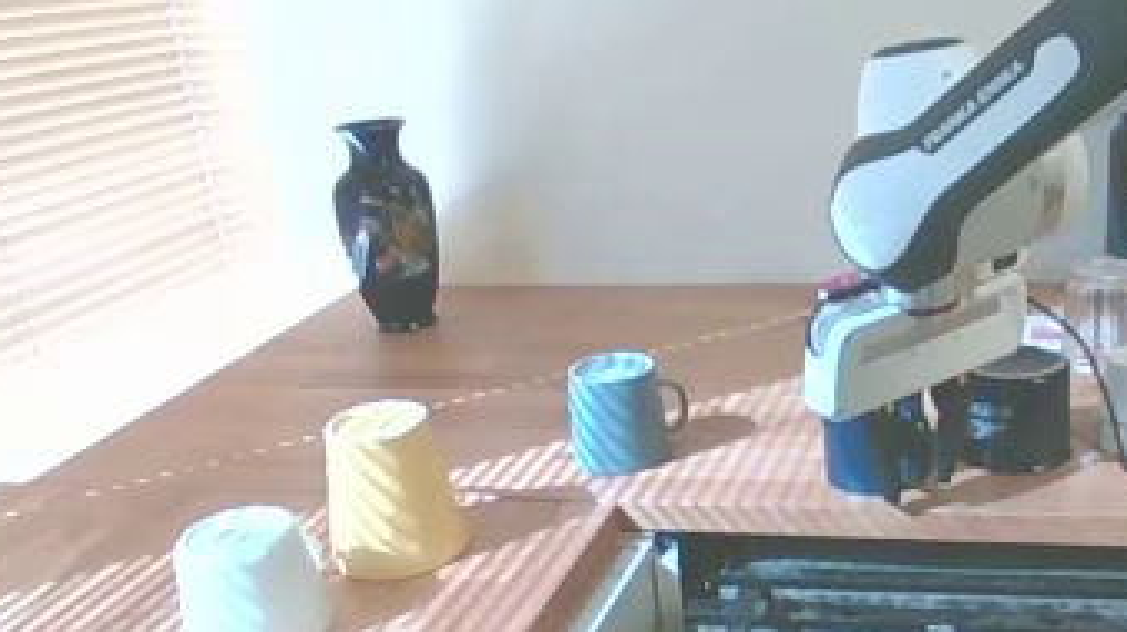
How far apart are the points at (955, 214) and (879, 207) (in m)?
0.050
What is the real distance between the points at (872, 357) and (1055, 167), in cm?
19.8
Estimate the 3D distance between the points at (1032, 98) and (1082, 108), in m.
0.029
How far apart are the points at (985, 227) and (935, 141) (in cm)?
7.6
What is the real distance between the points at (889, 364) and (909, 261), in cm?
17.9
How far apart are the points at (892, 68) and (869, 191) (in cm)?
13.0
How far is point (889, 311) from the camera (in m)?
0.950
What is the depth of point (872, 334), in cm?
94.7
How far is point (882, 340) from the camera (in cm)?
95.9
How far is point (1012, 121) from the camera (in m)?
0.715
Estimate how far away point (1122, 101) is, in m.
0.687
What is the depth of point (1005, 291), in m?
1.012
